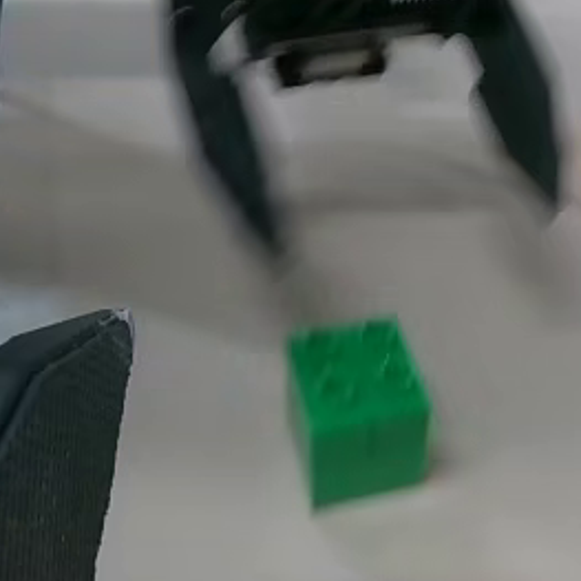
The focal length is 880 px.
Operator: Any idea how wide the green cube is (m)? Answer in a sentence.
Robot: I'd put it at 0.031 m.
